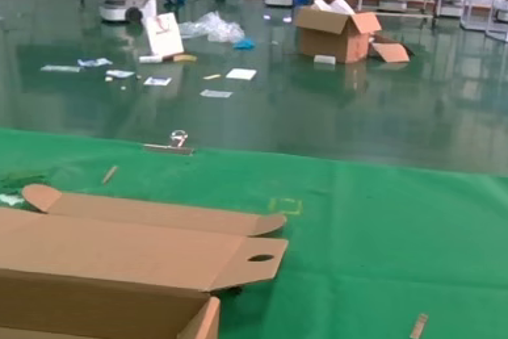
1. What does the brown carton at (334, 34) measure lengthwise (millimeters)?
around 596 mm
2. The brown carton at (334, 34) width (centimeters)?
around 34.1 cm
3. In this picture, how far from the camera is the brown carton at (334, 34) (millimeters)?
around 4154 mm
